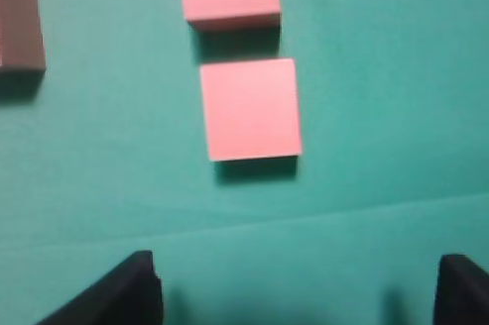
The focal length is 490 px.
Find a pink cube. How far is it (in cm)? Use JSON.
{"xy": [250, 107], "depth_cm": 15.1}
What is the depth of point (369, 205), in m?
0.186
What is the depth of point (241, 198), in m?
0.184
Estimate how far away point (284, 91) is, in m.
0.151
